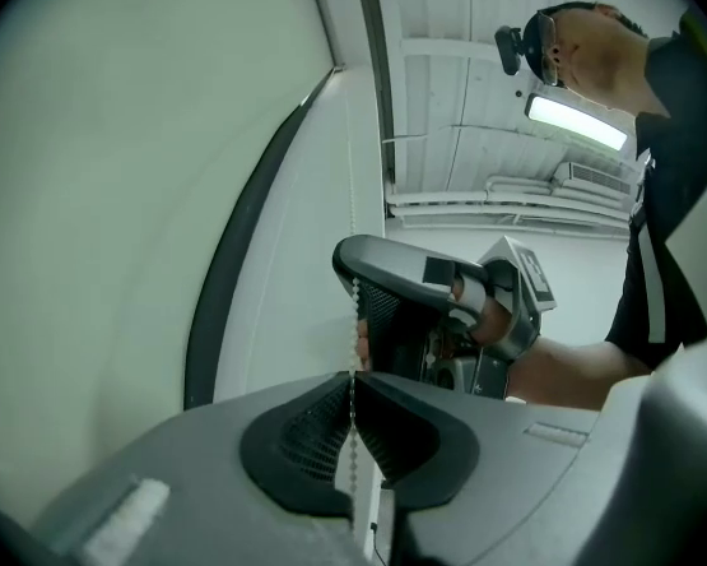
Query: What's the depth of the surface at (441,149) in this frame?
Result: 1424 mm.
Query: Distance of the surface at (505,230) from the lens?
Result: 1795 mm from the camera.
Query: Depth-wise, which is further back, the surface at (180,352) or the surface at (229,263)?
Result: The surface at (229,263), it's more distant.
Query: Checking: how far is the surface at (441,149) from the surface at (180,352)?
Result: The distance is about 2044 mm.
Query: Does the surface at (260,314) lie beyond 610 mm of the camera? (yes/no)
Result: no
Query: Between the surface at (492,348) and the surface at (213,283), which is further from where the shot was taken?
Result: the surface at (213,283)
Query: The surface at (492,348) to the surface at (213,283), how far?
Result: That's roughly 334 mm.
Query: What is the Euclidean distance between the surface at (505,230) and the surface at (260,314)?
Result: The distance is about 2467 mm.
